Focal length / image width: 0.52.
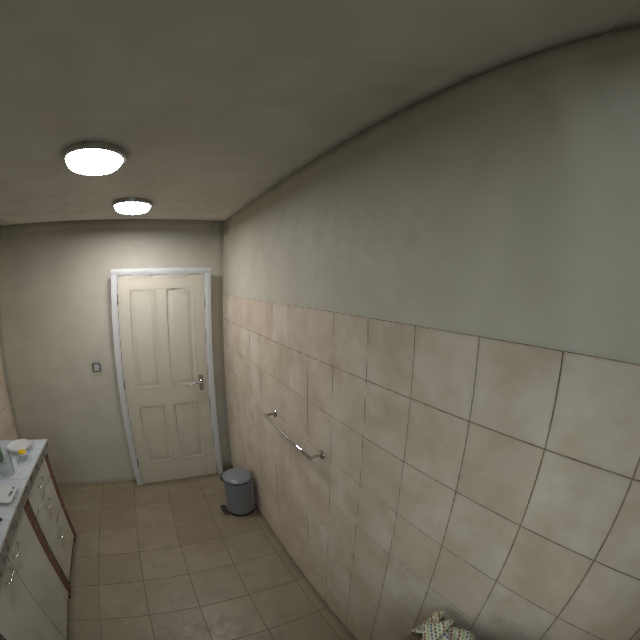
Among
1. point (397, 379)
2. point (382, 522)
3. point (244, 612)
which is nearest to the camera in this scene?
point (397, 379)

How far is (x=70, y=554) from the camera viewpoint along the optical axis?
1.452 meters

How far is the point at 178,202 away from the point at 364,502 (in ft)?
7.164

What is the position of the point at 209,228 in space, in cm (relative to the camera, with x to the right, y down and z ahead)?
(-102.5, -84.9, 288.6)

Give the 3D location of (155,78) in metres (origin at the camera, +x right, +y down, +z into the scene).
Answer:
(-0.452, -0.664, 0.665)

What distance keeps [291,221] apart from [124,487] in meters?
2.887

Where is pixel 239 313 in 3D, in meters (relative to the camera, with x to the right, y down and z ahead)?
(-0.626, -0.051, 2.531)

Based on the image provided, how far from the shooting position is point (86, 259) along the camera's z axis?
2352 millimetres

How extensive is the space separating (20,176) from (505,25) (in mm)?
2016

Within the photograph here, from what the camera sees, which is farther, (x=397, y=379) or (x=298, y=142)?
(x=298, y=142)

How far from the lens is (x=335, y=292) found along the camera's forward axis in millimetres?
1321

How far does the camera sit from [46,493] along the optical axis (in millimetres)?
1430

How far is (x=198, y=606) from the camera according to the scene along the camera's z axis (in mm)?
1407

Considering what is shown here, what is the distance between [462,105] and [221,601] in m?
2.655

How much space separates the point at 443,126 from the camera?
778 millimetres

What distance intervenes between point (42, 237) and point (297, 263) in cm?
238.9

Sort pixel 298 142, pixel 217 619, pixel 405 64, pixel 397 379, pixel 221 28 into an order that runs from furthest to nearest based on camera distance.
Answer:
pixel 217 619 > pixel 298 142 > pixel 397 379 > pixel 405 64 > pixel 221 28

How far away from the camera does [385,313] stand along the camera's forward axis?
3.491 ft

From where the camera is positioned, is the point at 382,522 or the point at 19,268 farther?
the point at 19,268

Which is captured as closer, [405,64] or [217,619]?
[405,64]

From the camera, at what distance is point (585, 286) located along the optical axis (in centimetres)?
50.9

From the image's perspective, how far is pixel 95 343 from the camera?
2.465 meters

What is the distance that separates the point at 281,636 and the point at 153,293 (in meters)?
2.717
